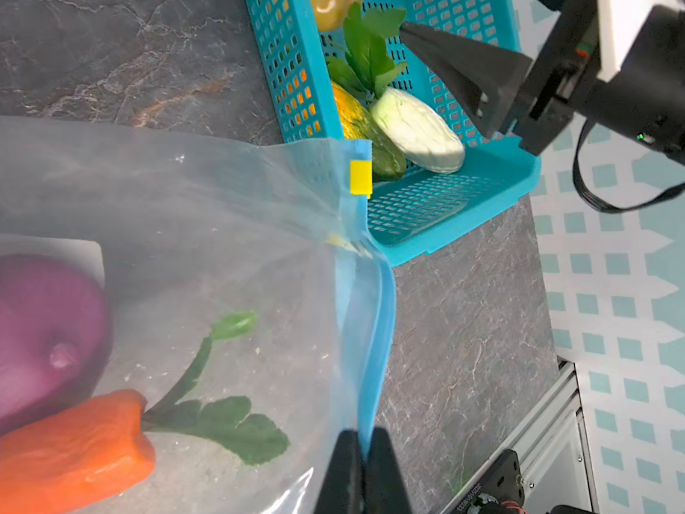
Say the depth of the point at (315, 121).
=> 26.0 centimetres
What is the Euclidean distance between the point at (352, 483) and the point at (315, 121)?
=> 22.0 centimetres
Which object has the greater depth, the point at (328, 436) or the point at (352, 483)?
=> the point at (328, 436)
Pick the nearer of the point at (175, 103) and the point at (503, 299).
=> the point at (175, 103)
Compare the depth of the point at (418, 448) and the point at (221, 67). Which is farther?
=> the point at (418, 448)
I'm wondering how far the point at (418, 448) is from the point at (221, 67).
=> 38.3 centimetres
